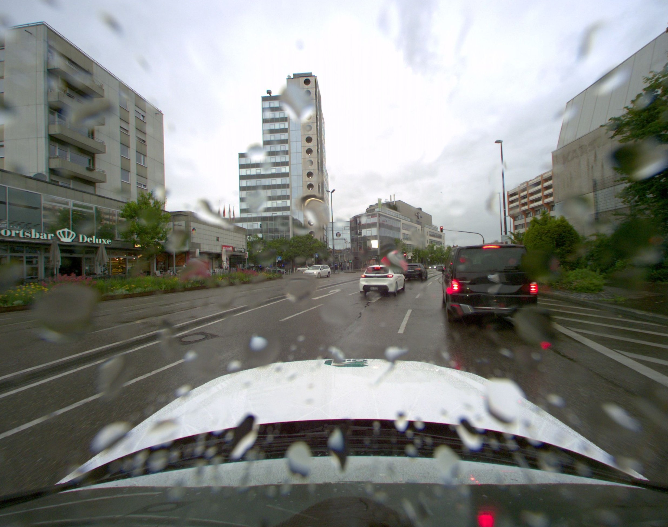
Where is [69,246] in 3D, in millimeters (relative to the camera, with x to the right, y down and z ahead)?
(-19945, -1290, 20534)

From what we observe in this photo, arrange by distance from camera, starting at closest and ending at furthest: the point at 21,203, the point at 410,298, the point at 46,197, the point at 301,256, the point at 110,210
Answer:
the point at 410,298 → the point at 21,203 → the point at 46,197 → the point at 110,210 → the point at 301,256

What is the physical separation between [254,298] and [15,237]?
711 inches

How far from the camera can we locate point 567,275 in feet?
33.8

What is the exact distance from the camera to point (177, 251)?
101 ft

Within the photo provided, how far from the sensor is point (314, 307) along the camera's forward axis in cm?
929

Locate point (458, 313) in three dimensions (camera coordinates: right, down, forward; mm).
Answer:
(2824, 1103, 5856)

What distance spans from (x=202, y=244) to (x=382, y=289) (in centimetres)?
2869

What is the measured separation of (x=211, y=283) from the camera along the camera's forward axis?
18479 mm

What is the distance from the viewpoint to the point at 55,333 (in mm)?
6590

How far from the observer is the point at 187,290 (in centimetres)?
1638

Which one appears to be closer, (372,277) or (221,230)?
(372,277)

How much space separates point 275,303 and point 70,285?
948 cm

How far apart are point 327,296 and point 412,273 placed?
11147 mm

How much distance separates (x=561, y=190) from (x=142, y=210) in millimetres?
37954

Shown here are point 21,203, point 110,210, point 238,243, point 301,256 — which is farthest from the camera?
point 301,256

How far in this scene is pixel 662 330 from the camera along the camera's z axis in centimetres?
534

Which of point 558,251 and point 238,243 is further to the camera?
point 238,243

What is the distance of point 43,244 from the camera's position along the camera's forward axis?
1885 centimetres

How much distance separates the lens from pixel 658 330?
5.32 meters

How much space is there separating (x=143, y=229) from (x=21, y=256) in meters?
7.14

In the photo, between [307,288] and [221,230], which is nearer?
[307,288]

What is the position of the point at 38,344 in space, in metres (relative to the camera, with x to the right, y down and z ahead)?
(-6.03, 1.64, 5.59)
